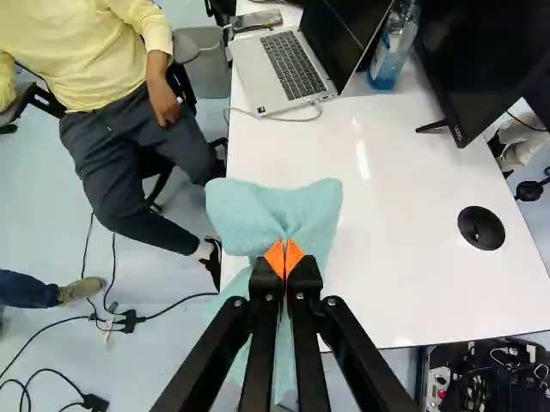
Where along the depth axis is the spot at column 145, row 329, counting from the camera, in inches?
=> 41.2
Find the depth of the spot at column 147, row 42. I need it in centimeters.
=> 67.9
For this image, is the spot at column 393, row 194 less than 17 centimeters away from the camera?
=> no
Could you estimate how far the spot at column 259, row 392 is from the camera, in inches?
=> 3.1
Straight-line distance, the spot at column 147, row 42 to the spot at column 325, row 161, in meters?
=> 0.760
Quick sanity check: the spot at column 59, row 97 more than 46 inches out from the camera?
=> no
